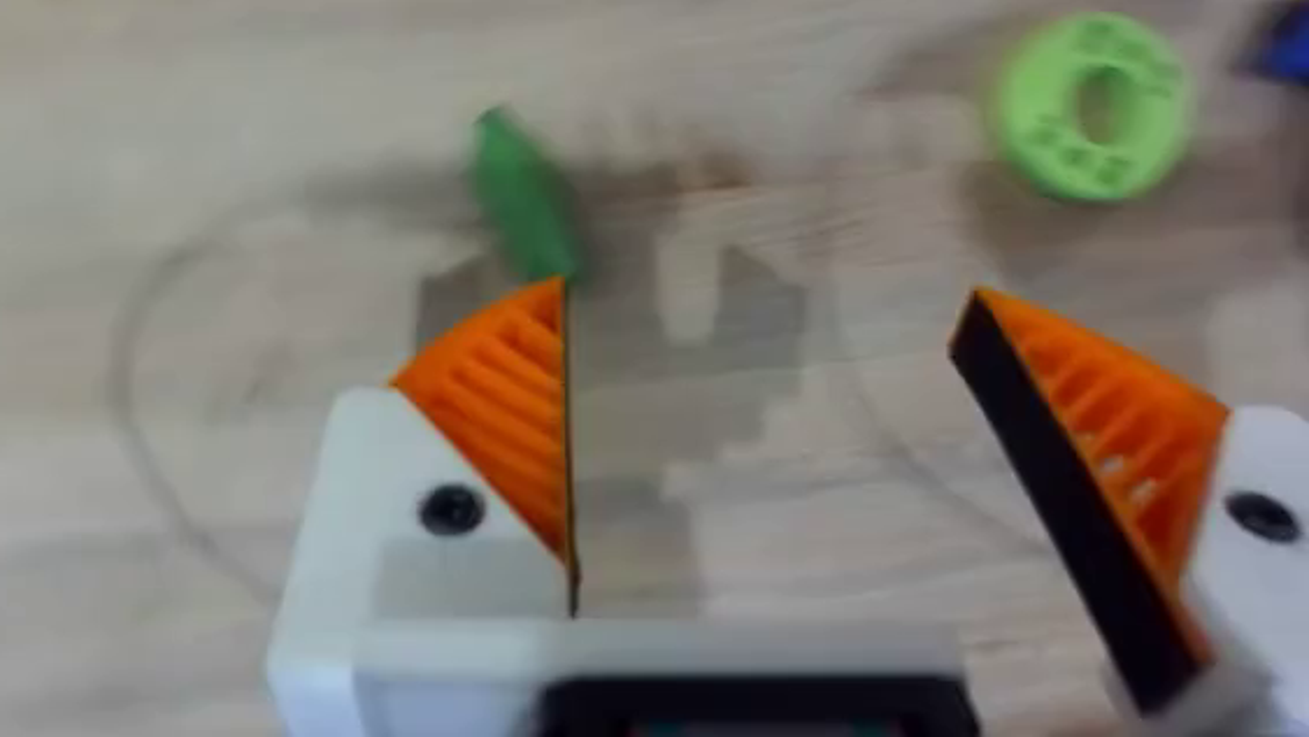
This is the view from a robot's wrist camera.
Q: The vegetable — how wide is it in reality (inches)?
A: 1.7 inches
Q: How much does the vegetable measure along its longest side (inches)?
A: 3.5 inches
Q: Depth reading at the vegetable (inches)?
A: 16.0 inches
